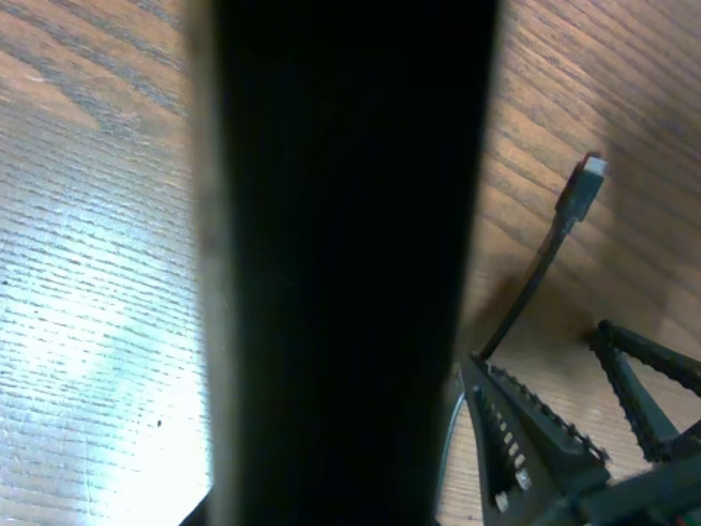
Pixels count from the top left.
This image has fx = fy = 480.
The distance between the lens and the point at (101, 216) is 17.7 centimeters.
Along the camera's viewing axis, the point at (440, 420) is 25.5 centimeters out.
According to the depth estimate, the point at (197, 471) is 22.4 centimeters from the camera.
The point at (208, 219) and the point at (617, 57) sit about 19.5 centimeters from each other.
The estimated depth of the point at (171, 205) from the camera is 18.4 centimeters.
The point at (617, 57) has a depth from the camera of 22.0 centimeters.
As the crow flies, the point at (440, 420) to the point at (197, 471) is 12.6 centimeters.
